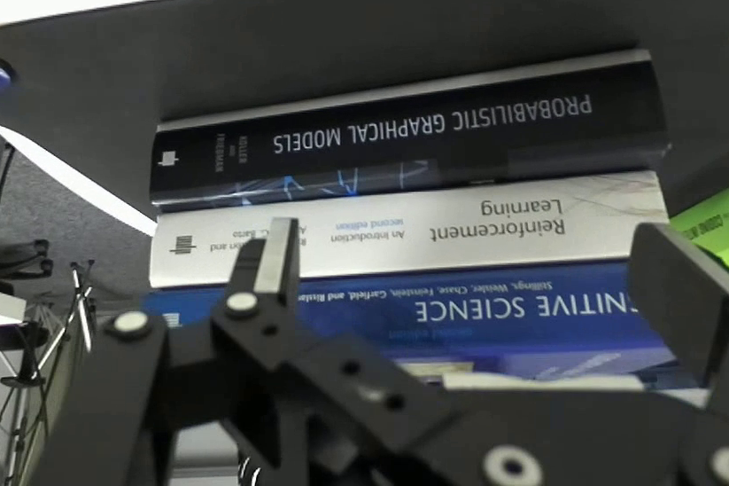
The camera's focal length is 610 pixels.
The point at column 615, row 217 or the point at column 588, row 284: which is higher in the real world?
The point at column 588, row 284 is higher.
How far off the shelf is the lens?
It's 15.7cm up.
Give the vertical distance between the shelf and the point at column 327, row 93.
Its height is 0.0cm.
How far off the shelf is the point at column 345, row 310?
It's 10.1cm up.
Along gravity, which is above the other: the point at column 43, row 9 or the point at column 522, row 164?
It's the point at column 522, row 164.
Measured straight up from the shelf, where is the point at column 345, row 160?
It's 3.6cm up.
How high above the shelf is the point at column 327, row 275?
Its height is 8.4cm.
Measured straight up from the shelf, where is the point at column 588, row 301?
It's 10.5cm up.
